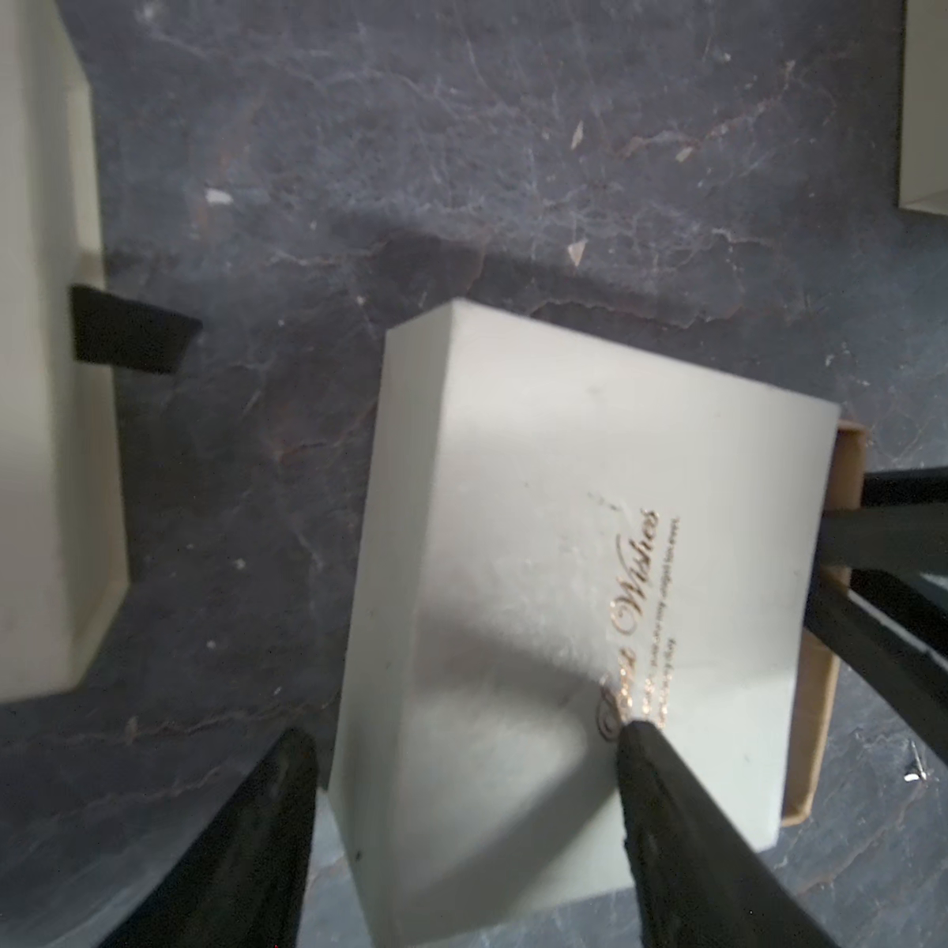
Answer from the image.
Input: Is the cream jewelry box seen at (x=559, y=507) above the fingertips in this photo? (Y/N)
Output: Y
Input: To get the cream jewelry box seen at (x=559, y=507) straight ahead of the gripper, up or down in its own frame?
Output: up
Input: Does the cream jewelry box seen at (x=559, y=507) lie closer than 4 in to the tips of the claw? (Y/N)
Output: Y
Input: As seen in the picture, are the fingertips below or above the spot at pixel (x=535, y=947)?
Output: above
